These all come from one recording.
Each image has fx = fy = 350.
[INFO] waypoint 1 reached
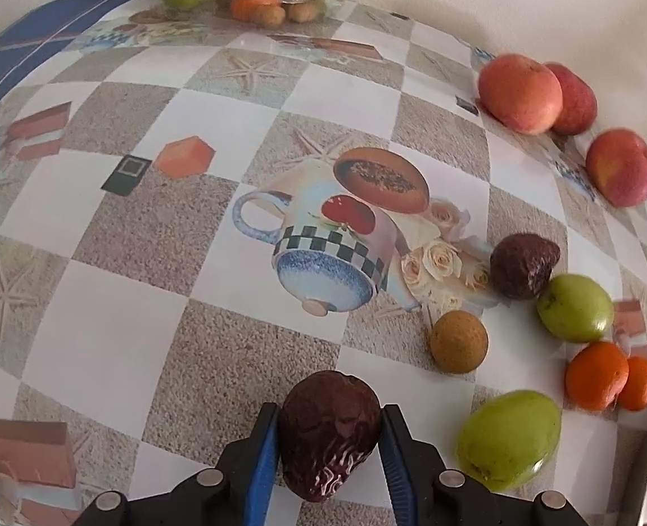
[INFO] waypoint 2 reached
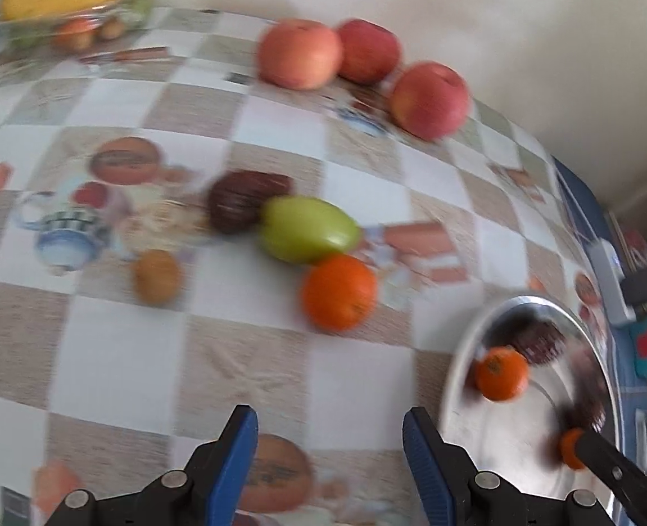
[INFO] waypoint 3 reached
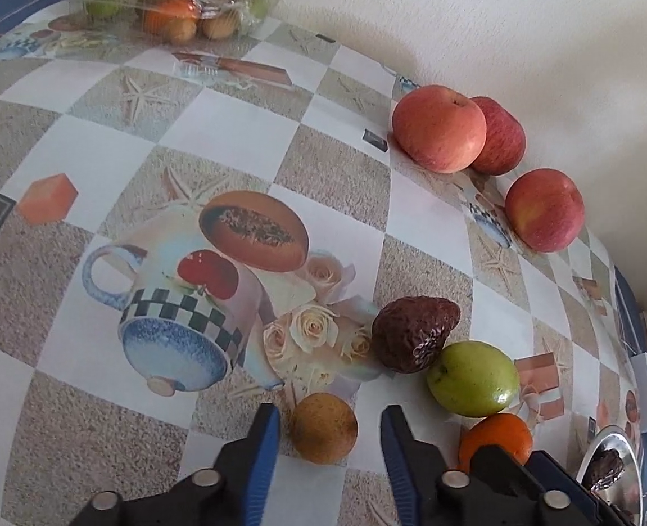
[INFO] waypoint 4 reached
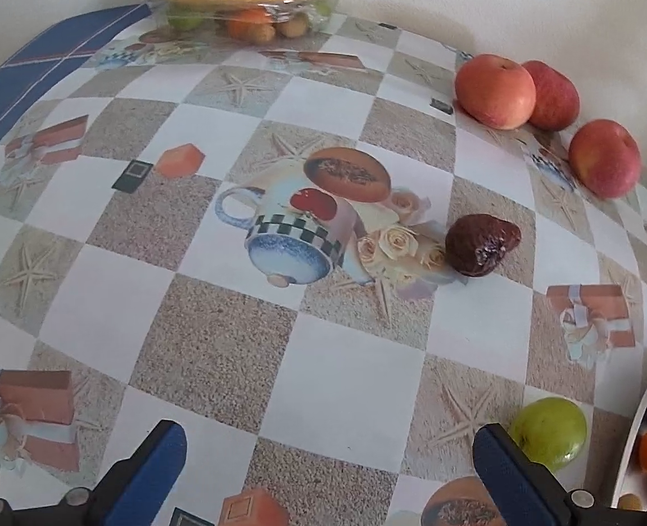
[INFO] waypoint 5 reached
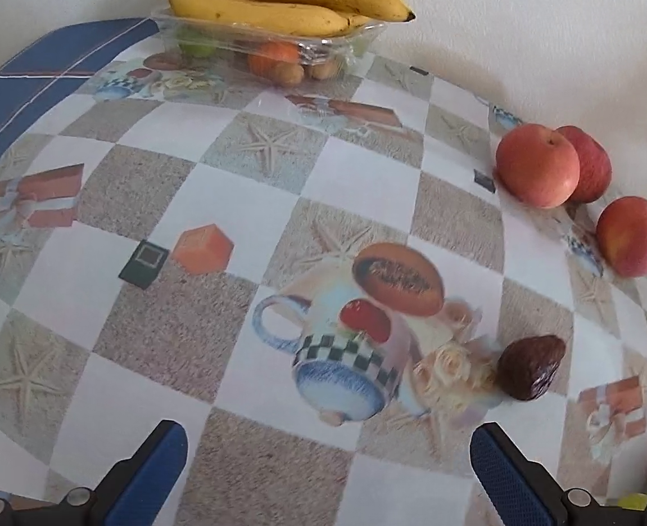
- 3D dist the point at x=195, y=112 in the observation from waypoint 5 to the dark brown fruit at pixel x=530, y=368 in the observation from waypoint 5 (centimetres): 26.7
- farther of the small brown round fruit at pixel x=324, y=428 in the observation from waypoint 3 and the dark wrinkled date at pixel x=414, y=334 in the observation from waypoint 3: dark wrinkled date
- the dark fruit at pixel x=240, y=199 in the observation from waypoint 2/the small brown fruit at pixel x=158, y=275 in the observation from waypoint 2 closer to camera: small brown fruit
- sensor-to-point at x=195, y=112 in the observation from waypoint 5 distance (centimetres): 22.6
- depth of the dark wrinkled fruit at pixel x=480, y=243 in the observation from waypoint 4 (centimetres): 16.6
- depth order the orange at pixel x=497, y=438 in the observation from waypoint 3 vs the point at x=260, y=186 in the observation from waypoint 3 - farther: point at x=260, y=186 in the observation from waypoint 3
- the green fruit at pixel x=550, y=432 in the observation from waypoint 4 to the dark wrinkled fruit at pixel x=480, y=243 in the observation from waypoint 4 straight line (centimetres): 10.1
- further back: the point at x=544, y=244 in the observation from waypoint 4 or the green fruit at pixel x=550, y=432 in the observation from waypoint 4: point at x=544, y=244 in the observation from waypoint 4
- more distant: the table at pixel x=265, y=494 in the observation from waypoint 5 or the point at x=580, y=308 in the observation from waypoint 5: point at x=580, y=308 in the observation from waypoint 5
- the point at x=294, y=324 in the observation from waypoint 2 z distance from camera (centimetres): 18.4
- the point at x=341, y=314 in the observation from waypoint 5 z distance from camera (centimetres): 16.8
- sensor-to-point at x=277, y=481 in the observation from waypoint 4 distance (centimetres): 12.6
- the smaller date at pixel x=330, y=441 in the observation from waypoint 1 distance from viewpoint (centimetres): 9.4
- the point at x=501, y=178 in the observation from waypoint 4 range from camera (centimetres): 22.7
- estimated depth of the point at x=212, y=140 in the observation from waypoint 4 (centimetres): 21.1
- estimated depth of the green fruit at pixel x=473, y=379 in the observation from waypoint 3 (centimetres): 13.7
